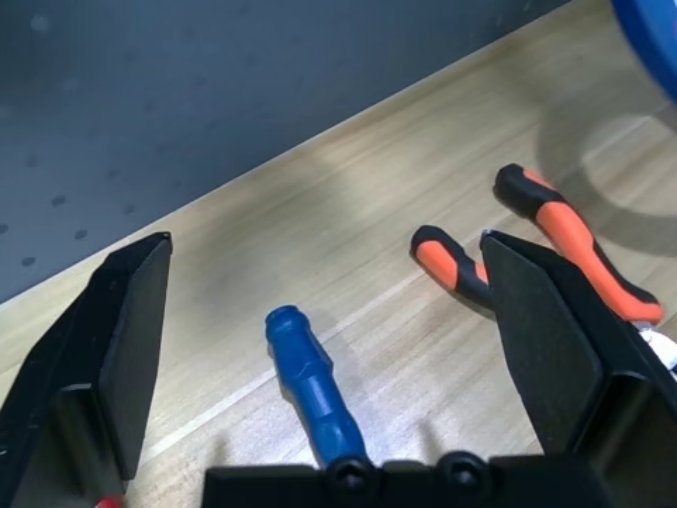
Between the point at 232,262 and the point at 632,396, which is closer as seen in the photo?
the point at 632,396

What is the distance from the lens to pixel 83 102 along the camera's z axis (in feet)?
0.640

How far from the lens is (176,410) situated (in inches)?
8.82

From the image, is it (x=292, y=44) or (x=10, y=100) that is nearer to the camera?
(x=10, y=100)

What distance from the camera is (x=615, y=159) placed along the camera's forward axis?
30.2cm

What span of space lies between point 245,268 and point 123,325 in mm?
172

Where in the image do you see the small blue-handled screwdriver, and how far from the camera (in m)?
(314, 384), 0.214 m

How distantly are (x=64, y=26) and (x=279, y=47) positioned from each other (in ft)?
0.306

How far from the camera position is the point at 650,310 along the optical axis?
24.1cm

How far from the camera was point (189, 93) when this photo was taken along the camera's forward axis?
22.4 cm

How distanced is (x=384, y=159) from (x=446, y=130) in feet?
0.139

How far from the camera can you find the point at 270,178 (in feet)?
0.956

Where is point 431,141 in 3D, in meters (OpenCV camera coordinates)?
(0.051, -0.063, 0.309)

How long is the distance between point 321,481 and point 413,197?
23.3cm

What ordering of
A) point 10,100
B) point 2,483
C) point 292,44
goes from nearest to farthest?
point 2,483 < point 10,100 < point 292,44

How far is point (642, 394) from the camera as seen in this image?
8.2 cm

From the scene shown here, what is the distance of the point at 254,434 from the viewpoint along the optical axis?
0.219 metres

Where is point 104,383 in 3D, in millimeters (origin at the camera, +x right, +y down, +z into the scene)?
(-34, 19, 80)
